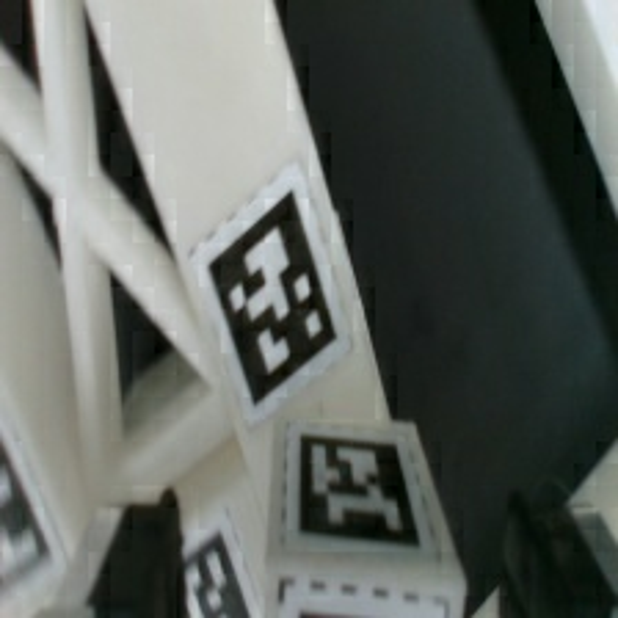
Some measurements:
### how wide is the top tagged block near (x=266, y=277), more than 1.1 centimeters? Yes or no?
Yes.

